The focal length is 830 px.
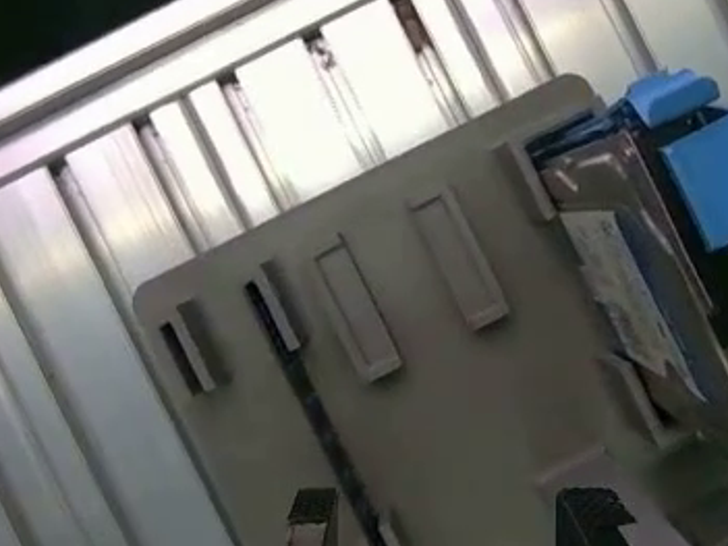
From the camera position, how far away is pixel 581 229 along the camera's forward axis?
271 millimetres

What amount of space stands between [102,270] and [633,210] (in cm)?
22.7

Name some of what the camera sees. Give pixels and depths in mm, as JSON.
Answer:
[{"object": "fixture", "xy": [509, 403], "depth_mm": 332}]

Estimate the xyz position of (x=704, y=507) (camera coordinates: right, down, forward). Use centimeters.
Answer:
(13.1, 9.0, 31.8)

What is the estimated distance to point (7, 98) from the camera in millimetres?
339

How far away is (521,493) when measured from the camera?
1.100ft

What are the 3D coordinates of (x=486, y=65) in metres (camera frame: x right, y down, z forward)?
(0.051, -0.086, 0.334)

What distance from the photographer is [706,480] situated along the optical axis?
32.7cm

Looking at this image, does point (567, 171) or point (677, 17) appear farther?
point (677, 17)

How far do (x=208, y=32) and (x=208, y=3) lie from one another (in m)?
0.013

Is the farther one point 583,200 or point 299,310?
point 299,310

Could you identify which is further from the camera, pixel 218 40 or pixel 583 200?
pixel 218 40

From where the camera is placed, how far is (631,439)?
1.086ft

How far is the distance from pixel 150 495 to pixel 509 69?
0.752 feet

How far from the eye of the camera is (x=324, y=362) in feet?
1.097

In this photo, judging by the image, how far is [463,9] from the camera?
331 millimetres

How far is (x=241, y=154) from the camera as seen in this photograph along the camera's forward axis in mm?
339

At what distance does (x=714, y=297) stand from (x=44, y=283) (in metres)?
0.266
